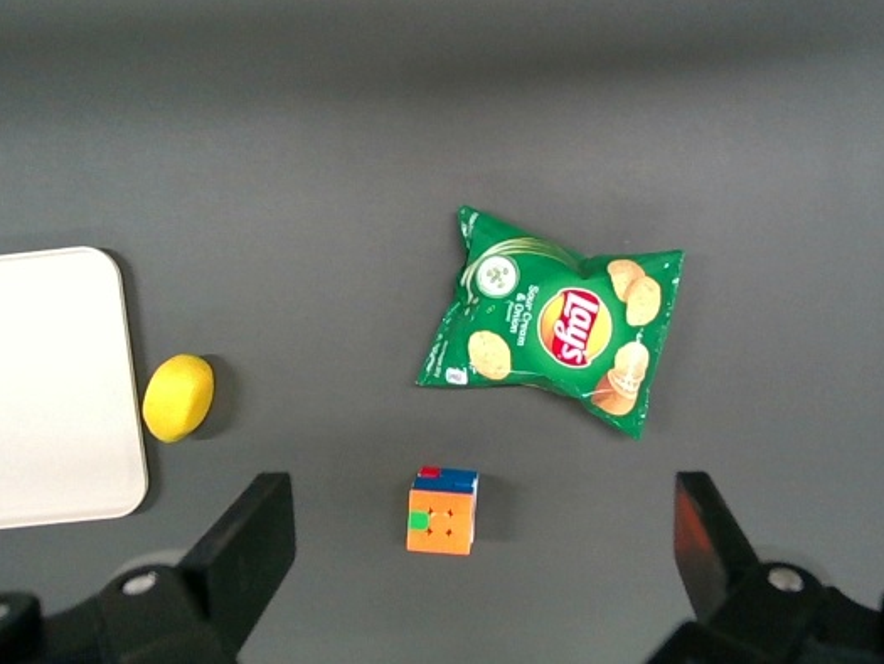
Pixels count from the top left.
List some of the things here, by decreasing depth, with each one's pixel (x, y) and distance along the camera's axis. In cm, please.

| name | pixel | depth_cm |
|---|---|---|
| yellow lemon | [179, 395] | 58.3 |
| rubik's cube | [442, 501] | 56.0 |
| green chip bag | [526, 309] | 54.6 |

